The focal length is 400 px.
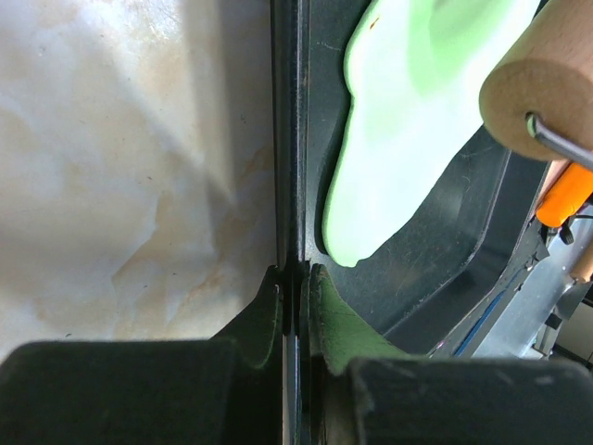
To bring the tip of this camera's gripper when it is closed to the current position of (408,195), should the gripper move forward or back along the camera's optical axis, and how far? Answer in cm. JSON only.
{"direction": "forward", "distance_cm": 4.7}

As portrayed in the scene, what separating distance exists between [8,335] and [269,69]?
9.8 centimetres

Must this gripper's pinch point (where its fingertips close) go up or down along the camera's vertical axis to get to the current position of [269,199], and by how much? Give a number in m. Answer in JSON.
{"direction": "up", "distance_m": 0.027}

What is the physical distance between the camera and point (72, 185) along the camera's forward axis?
0.094 metres

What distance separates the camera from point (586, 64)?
0.109 meters

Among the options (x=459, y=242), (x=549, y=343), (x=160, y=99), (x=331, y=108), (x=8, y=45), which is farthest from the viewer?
(x=549, y=343)

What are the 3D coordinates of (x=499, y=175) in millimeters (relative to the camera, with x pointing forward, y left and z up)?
(288, -148, 34)

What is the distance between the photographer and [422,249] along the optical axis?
24.8 cm

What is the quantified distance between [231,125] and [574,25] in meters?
0.104

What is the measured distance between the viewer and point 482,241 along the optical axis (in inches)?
12.63

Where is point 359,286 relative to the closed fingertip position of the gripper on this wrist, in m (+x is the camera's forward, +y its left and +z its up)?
(0.060, -0.031, -0.014)

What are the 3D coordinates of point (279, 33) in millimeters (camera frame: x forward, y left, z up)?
(107, 5, 51)

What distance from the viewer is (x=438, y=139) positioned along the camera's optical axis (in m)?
0.194

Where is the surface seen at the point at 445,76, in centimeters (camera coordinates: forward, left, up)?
(17.4, -6.5, 6.4)

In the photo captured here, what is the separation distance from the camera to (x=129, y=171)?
0.334 ft

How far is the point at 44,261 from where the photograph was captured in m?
0.097

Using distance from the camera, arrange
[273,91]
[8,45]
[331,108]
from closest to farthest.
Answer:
[8,45], [273,91], [331,108]

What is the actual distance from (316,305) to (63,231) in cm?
6.5

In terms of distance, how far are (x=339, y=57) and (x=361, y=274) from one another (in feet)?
0.366

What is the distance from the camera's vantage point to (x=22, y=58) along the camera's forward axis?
0.255 feet

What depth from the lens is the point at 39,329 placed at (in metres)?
0.103

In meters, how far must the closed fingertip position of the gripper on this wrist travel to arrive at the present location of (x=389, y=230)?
0.069

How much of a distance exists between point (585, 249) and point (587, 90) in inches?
31.64

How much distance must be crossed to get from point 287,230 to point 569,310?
0.927 meters

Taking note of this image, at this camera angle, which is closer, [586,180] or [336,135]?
[336,135]

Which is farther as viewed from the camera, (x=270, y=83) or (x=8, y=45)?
(x=270, y=83)

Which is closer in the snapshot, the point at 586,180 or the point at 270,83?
the point at 270,83
